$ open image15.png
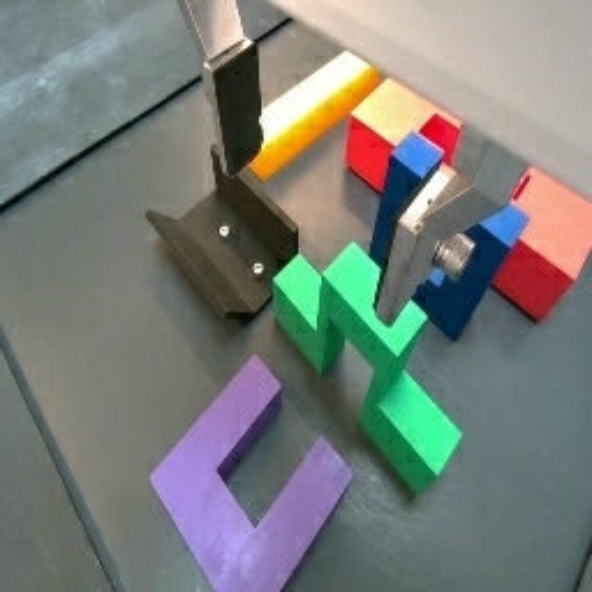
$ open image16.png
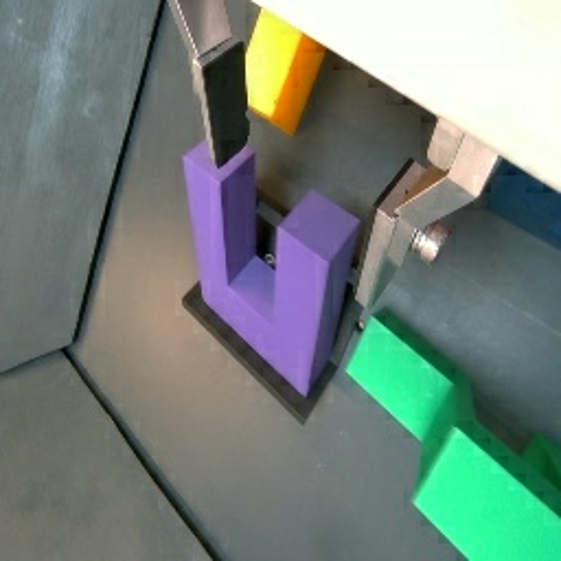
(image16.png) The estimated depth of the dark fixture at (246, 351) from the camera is 9.8in.
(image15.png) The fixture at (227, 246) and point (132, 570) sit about 8.5in from each other.
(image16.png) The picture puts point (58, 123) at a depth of 12.8in.
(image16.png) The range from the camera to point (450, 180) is 4.0in.
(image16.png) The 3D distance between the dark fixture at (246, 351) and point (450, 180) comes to 6.8in.
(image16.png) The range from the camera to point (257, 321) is 8.9in.
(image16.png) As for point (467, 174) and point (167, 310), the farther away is point (167, 310).
